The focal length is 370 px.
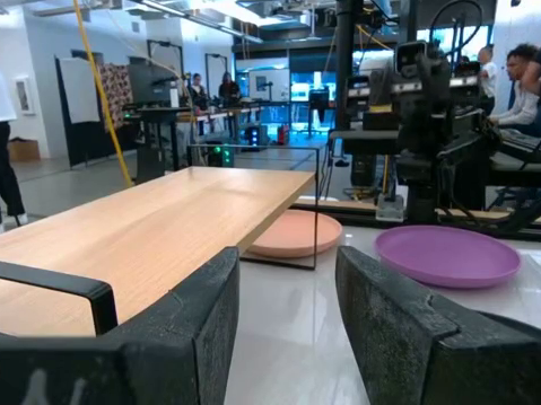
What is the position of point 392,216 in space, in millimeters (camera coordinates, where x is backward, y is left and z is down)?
(-716, -235, 26)

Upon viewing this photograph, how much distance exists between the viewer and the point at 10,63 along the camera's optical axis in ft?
16.60

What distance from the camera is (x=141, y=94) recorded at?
12.891 ft

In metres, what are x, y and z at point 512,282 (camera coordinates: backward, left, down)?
(-0.498, -0.324, 0.108)

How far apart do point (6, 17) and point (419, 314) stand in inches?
261.25

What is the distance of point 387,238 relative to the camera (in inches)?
24.02

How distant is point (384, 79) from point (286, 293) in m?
0.33

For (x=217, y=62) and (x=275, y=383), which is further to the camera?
(x=217, y=62)

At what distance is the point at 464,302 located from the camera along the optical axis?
1.483 feet

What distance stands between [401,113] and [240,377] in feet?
1.41

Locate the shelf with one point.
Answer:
[154,226]

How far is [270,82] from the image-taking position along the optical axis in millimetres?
4796

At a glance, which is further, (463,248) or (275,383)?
(463,248)

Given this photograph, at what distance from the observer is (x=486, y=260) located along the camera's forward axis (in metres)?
0.54

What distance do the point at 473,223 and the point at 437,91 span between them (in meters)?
0.30

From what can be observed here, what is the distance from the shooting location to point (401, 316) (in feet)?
0.23

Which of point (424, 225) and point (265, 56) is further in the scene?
point (265, 56)

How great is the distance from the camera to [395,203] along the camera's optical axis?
29.72 inches
